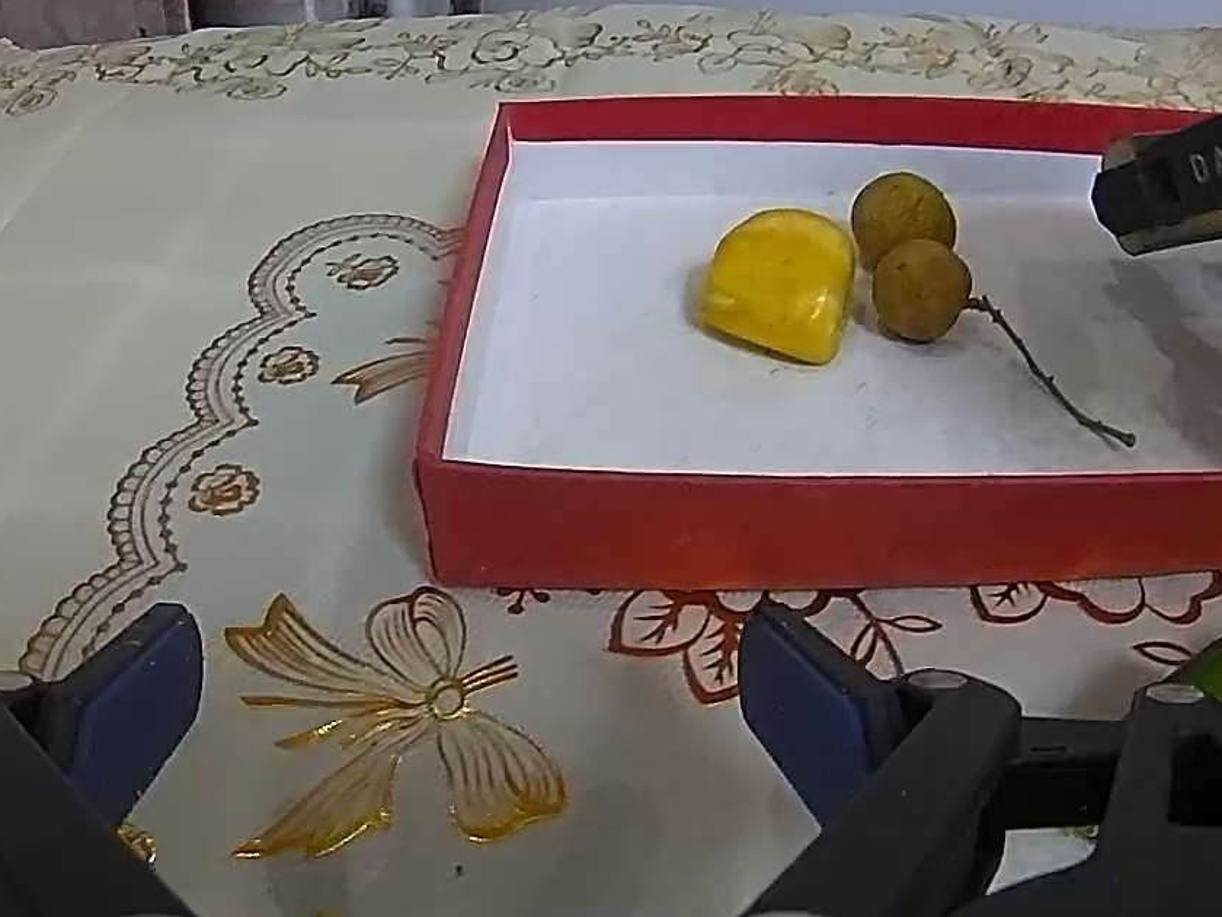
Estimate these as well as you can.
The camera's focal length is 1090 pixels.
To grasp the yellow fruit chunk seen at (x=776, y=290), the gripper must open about 1.5 inches.
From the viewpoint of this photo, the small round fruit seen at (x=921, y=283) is 10.7 inches away.
